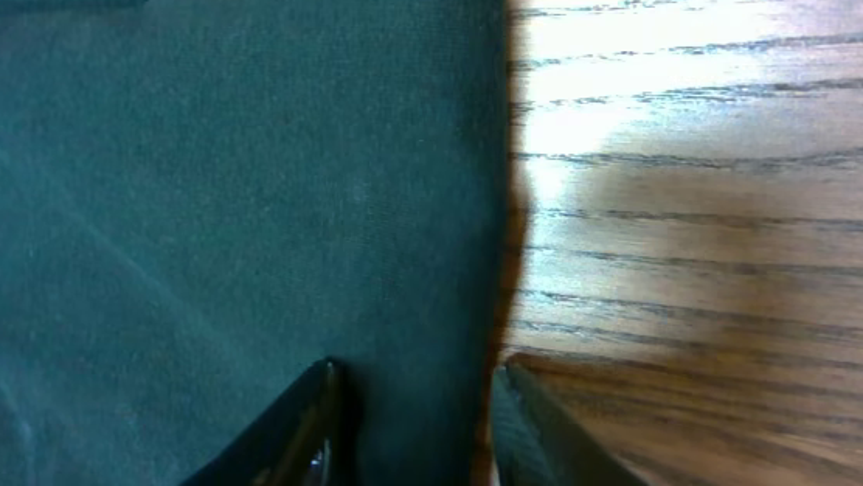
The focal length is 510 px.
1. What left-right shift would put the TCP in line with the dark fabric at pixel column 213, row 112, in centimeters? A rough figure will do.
Left by 5 centimeters
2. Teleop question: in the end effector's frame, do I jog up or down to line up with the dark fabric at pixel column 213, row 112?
Up
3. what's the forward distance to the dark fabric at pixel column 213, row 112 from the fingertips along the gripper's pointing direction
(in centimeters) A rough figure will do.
About 4 centimeters
